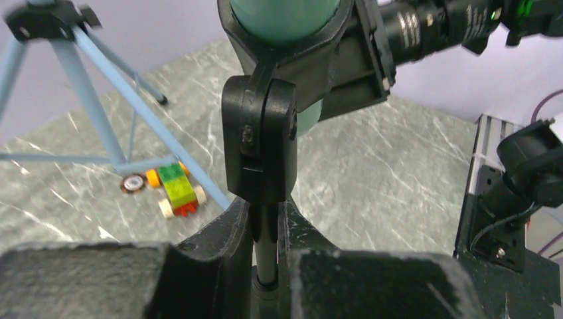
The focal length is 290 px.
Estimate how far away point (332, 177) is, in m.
0.48
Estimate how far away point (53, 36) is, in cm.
26.3
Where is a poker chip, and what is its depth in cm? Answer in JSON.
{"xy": [133, 183], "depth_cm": 44.2}
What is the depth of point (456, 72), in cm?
61.9
